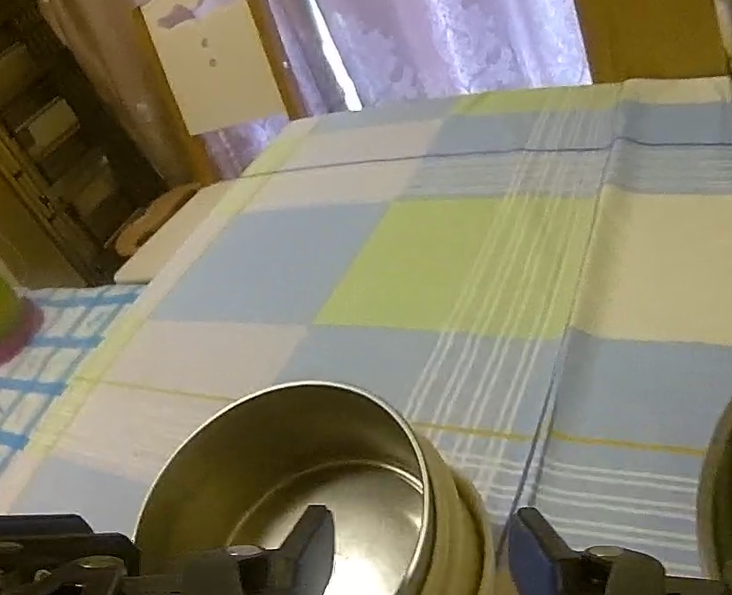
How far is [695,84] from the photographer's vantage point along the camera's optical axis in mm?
541

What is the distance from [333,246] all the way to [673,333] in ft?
0.927

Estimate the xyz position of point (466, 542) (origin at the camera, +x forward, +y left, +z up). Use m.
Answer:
(0.204, -0.032, -0.080)

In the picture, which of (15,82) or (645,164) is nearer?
(645,164)

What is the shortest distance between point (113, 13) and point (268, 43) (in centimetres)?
82.3

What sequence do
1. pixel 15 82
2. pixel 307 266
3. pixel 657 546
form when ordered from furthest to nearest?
pixel 15 82
pixel 307 266
pixel 657 546

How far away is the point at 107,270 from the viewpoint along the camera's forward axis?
2.032 meters

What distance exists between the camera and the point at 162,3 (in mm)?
1444

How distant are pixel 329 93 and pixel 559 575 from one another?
175.4cm

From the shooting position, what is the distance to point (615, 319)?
0.360 meters

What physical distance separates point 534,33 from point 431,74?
0.293m

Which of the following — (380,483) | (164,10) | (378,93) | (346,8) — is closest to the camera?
(380,483)

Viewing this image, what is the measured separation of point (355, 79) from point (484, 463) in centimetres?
156.9

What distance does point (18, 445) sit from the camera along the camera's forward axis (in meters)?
1.004

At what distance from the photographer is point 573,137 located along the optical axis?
1.760ft

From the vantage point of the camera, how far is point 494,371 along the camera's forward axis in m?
0.365

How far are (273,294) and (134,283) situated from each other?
0.968m

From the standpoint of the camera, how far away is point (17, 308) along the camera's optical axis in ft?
4.279

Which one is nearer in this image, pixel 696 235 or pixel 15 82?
pixel 696 235

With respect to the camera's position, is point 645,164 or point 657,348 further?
point 645,164

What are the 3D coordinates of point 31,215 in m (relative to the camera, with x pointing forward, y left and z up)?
(1.973, 1.102, 0.287)

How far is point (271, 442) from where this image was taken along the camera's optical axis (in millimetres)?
229

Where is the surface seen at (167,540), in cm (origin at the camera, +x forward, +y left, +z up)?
(20.4, 6.8, -7.9)
